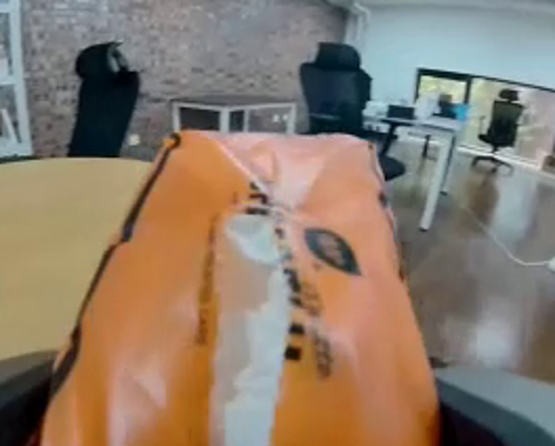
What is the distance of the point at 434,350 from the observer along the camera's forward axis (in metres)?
1.252

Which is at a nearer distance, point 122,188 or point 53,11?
point 122,188

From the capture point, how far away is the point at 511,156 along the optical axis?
15.624 feet

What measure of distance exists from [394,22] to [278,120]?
8.997ft

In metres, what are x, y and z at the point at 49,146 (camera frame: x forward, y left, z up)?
(2.111, 1.825, 0.614)

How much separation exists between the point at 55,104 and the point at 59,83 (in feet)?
0.572

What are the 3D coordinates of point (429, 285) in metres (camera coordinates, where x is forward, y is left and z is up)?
(1.672, -0.827, -0.336)

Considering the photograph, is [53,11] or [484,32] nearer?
[53,11]

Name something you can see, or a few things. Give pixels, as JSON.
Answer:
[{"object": "pack", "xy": [247, 365]}]

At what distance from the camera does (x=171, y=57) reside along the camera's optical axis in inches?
109.87

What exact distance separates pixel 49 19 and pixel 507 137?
5907 millimetres

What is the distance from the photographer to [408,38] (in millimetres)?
4767

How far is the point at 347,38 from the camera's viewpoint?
530.9 cm

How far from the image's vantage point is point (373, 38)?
505.5cm

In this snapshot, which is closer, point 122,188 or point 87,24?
point 122,188

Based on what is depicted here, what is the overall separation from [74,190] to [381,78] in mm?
5696

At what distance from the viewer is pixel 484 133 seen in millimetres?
4738

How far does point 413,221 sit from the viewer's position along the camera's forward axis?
242.9 cm
